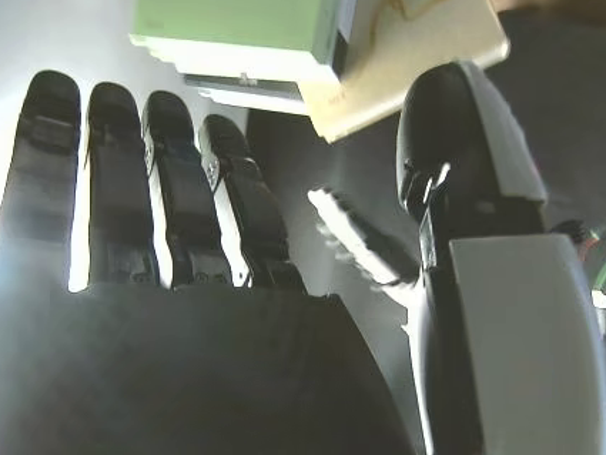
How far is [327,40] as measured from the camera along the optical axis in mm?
330

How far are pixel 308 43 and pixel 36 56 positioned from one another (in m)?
0.306

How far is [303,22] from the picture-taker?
318 millimetres

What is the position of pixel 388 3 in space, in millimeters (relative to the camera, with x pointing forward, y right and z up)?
(358, 65, 170)

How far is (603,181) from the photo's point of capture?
29.56 inches

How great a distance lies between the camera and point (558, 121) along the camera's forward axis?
768 millimetres

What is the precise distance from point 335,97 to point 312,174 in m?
0.465

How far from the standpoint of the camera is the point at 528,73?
77.9 cm

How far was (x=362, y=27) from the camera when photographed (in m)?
0.364

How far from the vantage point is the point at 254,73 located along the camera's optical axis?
0.383 metres

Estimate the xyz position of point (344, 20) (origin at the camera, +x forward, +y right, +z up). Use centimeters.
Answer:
(35.3, 3.1, 15.6)

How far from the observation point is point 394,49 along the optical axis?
1.156ft

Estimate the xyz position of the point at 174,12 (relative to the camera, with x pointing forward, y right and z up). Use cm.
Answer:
(35.4, -9.9, 16.6)

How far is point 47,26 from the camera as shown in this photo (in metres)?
0.452
